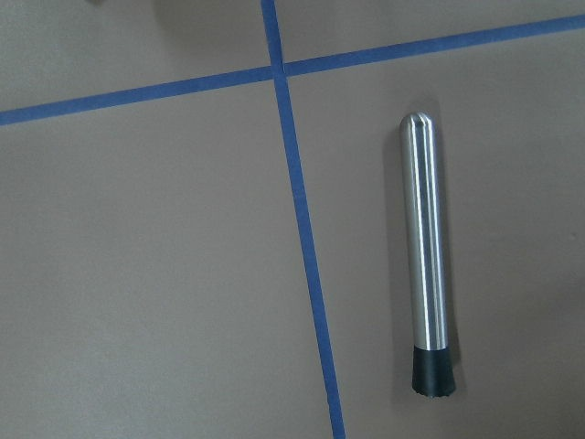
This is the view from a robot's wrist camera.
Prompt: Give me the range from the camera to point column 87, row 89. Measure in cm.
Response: 31.1

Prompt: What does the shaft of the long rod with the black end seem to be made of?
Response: Shiny metal, likely steel

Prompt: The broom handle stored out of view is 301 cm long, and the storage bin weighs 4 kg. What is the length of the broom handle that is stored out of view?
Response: The broom handle is 301 cm long.

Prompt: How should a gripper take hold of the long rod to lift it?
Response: Grip across its narrow middle

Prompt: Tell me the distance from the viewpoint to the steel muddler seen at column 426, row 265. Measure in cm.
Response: 31.4

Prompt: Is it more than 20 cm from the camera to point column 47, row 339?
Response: Yes

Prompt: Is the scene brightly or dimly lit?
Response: Rather dimly lit

